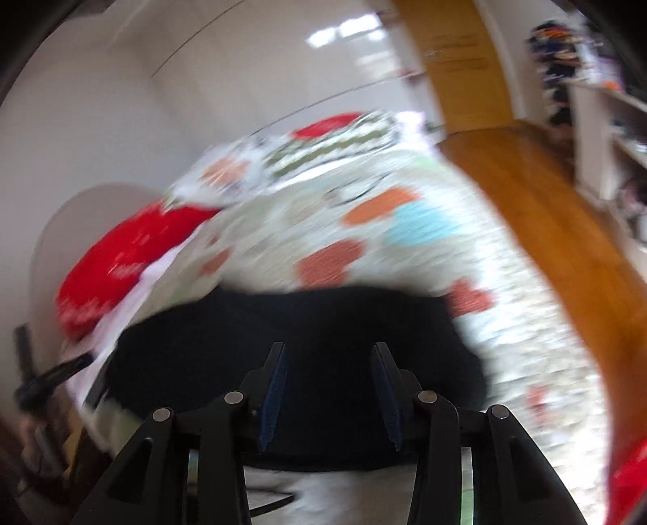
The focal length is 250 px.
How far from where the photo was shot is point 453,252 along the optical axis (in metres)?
0.24

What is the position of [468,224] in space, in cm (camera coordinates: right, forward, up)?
(18.1, 27.2, 7.8)

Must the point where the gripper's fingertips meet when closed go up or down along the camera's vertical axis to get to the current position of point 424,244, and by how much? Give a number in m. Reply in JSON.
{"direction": "up", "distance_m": 0.083}

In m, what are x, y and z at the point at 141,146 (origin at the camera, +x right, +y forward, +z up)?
(-1.593, 1.476, 1.221)

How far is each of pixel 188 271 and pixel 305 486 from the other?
0.54 metres

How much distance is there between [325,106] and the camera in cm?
167.0

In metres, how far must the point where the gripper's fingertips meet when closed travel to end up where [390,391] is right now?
0.05

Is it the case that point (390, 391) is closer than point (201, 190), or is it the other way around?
point (390, 391)

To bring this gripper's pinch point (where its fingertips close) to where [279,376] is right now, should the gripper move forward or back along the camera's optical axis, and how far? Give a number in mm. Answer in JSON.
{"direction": "back", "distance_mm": 32}

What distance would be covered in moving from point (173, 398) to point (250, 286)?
191mm

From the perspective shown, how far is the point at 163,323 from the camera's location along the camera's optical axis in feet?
1.13

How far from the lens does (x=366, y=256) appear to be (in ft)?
0.93

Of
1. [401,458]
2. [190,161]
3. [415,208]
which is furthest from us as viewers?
[190,161]

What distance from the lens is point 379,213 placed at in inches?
12.92

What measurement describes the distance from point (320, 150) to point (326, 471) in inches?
28.02

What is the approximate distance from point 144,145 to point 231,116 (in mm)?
841

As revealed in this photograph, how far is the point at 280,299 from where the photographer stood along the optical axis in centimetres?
27.8

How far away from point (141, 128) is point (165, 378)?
2407 millimetres

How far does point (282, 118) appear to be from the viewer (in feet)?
5.86

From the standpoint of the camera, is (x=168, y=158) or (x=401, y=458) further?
(x=168, y=158)

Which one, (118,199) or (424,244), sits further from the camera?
(118,199)

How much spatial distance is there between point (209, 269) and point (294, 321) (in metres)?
0.33

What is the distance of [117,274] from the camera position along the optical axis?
70.2cm

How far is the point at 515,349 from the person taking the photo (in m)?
0.15

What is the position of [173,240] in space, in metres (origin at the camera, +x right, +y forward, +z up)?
(-0.565, 0.799, 0.170)

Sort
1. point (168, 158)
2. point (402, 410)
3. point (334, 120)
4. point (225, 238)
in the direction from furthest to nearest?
point (168, 158) → point (334, 120) → point (225, 238) → point (402, 410)

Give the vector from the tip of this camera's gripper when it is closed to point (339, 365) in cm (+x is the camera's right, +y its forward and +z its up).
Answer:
(1.0, 6.0, -2.5)
